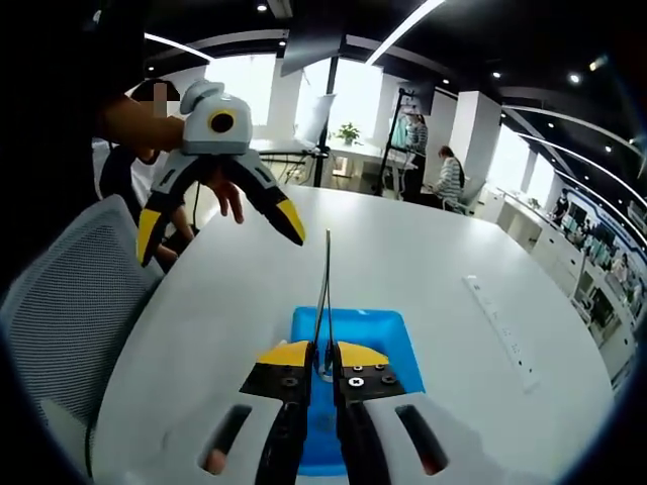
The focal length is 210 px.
Q1. Could you check which is nearer to the camera, pixel (385, 338) or pixel (381, 83)? Reply in plain English.
A1. Pixel (385, 338), I think.

Q2. Say the depth of pixel (401, 291). Reply in plain English.
A2. Roughly 0.340 metres from the viewpoint.

Q3. What's the range from the camera to pixel (378, 279)? Reply in plain English.
A3. The depth is 0.358 metres.

Q4. depth from camera for pixel (472, 166)
Reply in plain English.
A4. 3.108 metres, roughly.

